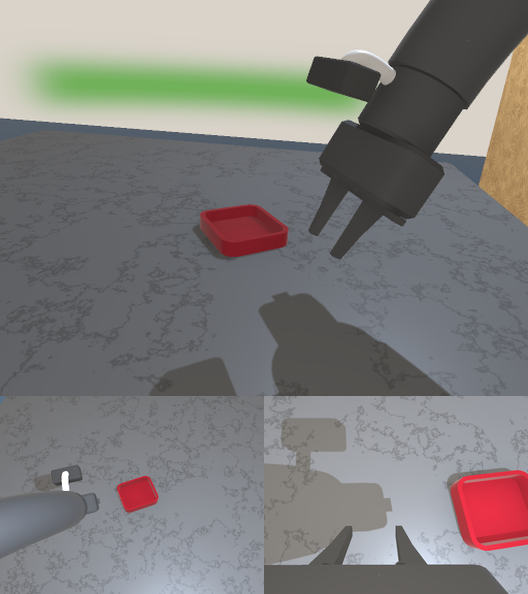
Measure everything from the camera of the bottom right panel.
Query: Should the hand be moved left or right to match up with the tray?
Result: right
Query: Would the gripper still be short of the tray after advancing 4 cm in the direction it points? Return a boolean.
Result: true
